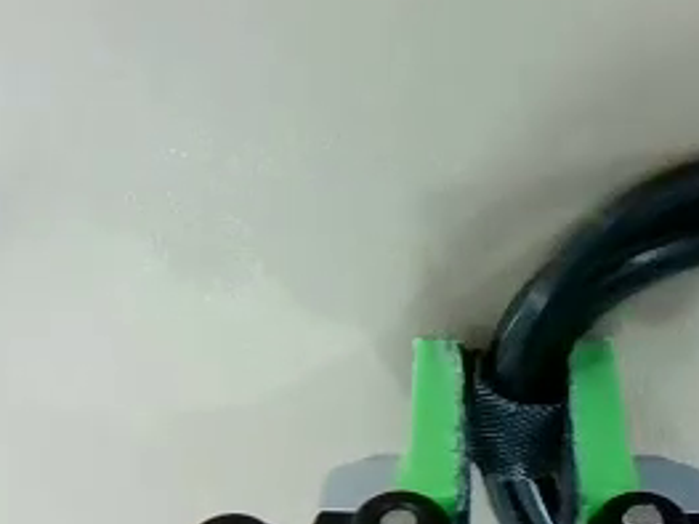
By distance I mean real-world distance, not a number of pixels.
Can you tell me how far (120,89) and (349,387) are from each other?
0.207ft

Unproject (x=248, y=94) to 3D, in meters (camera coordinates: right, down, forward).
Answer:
(-0.016, -0.026, 0.149)

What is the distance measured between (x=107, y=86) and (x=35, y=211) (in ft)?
0.092

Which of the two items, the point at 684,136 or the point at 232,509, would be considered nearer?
the point at 684,136

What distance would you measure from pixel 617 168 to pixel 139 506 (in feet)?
0.371

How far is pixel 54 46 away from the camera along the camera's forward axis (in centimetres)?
15.3

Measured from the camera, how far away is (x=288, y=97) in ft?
0.485

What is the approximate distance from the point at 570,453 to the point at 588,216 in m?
0.037

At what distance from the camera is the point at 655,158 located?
0.455 ft

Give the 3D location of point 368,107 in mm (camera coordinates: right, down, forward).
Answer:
(3, -24, 146)

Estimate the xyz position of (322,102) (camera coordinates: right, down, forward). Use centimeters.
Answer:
(-0.4, -2.5, 14.7)

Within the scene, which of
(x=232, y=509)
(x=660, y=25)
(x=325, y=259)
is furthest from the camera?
(x=232, y=509)

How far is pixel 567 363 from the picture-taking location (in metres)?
0.145

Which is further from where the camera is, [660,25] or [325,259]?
[325,259]

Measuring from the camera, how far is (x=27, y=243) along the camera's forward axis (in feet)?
0.552

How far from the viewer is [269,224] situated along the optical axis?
0.156 m

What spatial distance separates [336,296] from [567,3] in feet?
0.198

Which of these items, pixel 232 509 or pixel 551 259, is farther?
pixel 232 509

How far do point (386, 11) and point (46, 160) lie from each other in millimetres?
66

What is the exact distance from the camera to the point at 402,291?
156mm

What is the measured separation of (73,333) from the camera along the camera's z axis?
173 millimetres

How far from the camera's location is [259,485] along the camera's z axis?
17.6 cm

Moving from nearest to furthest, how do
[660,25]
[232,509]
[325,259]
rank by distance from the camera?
[660,25] → [325,259] → [232,509]
